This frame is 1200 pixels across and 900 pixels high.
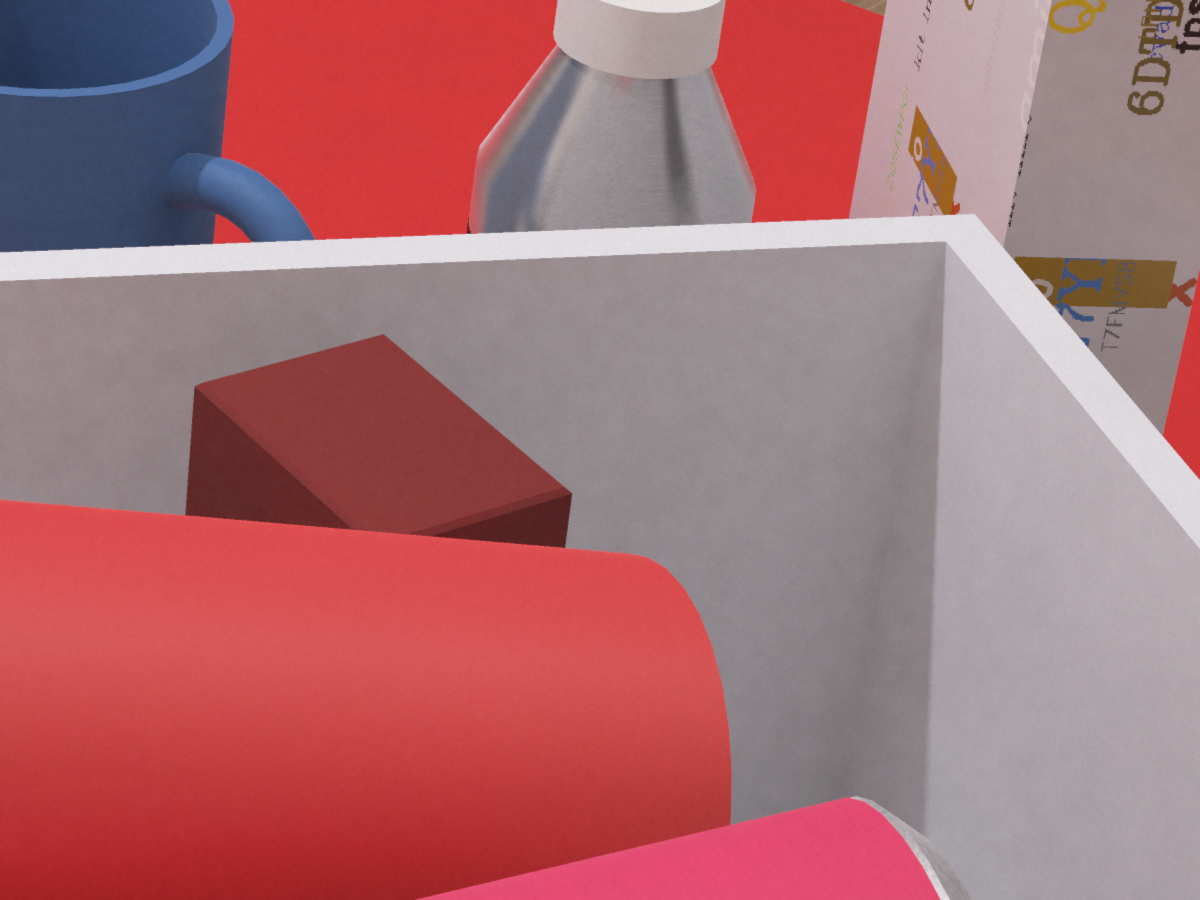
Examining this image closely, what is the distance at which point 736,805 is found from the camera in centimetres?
75.0

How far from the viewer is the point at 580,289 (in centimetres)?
68.3

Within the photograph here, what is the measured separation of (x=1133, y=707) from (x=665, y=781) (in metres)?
0.13

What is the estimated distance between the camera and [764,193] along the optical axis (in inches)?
38.76

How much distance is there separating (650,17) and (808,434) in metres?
0.09

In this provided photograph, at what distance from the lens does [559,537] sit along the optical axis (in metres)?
0.61

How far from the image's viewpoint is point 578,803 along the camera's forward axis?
0.53m

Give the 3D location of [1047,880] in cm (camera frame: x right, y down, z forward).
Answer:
(7.2, 6.9, 67.8)

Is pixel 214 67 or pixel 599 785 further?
pixel 214 67

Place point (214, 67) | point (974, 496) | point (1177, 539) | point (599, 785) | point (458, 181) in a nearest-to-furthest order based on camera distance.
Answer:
1. point (599, 785)
2. point (1177, 539)
3. point (974, 496)
4. point (214, 67)
5. point (458, 181)

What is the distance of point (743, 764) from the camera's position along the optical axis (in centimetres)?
74.6

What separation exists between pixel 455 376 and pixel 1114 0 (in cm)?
13.6

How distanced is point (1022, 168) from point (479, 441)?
15.7 centimetres

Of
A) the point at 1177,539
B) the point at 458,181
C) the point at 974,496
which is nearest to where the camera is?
the point at 1177,539

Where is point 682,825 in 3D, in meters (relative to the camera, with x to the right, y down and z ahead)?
(0.011, 0.048, 0.538)

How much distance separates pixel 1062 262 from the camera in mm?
749

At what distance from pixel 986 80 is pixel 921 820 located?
0.442ft

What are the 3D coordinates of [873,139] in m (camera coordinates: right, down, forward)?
(0.054, -0.061, 0.825)

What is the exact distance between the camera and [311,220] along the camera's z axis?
0.94 m

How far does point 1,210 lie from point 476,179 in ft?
0.30

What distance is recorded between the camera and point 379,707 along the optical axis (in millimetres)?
522

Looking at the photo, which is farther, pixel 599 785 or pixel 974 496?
pixel 974 496

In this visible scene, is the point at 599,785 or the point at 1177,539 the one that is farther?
the point at 1177,539
